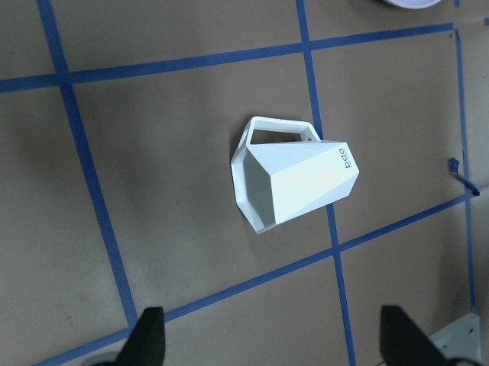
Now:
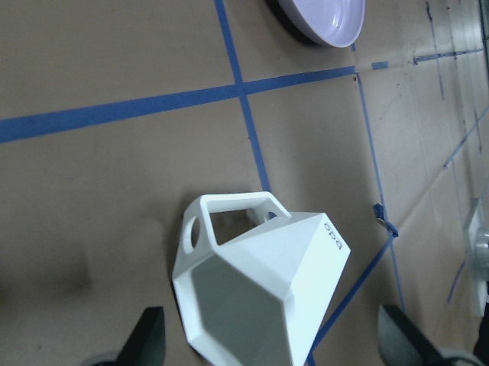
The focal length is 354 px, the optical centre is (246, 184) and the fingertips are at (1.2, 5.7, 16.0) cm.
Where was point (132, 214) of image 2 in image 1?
[212, 121]
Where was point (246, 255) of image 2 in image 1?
[263, 151]
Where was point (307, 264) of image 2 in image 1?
[304, 166]
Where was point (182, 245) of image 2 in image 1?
[238, 144]
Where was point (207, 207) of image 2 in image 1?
[254, 124]
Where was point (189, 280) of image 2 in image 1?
[241, 166]
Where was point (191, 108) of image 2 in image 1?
[261, 59]
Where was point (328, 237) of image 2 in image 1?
[339, 158]
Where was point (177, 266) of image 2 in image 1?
[234, 156]
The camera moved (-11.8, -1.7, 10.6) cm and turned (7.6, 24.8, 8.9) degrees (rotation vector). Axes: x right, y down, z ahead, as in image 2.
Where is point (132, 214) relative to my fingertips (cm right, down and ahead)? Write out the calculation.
Same point in image 1: (212, 121)
Lens distortion: small
Without the rotation = (212, 121) rotated by (-7.6, -24.8, -8.9) degrees = (34, 183)
Disparity in x = 34 − 132 = -98 px
Pixels from centre = 34 − 246 = -212 px
Depth = (focal length × move right − pixels from centre × move ahead) ÷ disparity = (354 × (-11.8) − (-212) × 10.6) ÷ (-98) = (-4177.2 − (-2247.2)) ÷ (-98) = -1930 ÷ (-98) = 19.7 cm
Right of the camera = (x − centre x) × depth ÷ focal length = (132 − 246) × 19.7 ÷ 354 = -6.3 cm
Down from the camera = (y − centre y) × depth ÷ focal length = (214 − 184) × 19.7 ÷ 354 = 1.7 cm
Offset = (right, down, depth) − fingertips = (-6.3, 1.7, 19.7) − (1.2, 5.7, 16.0) = (-7.5, -4.0, 3.7) cm
Would the fingertips close on that exact spot? no
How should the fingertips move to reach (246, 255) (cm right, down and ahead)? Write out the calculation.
Same point in image 1: (263, 151)
Lens distortion: small
Without the rotation = (263, 151) rotated by (-7.6, -24.8, -8.9) degrees = (101, 208)
Disparity in x = 101 − 246 = -145 px
Pixels from centre = 101 − 246 = -145 px
Depth = (focal length × move right − pixels from centre × move ahead) ÷ disparity = (354 × (-11.8) − (-145) × 10.6) ÷ (-145) = (-4177.2 − (-1537)) ÷ (-145) = -2640.2 ÷ (-145) = 18.2 cm
Right of the camera = (x − centre x) × depth ÷ focal length = (246 − 246) × 18.2 ÷ 354 = 0.0 cm
Down from the camera = (y − centre y) × depth ÷ focal length = (255 − 184) × 18.2 ÷ 354 = 3.7 cm
Offset = (right, down, depth) − fingertips = (0.0, 3.7, 18.2) − (1.2, 5.7, 16.0) = (-1.2, -2.0, 2.2) cm
Would the fingertips close on that exact spot? no
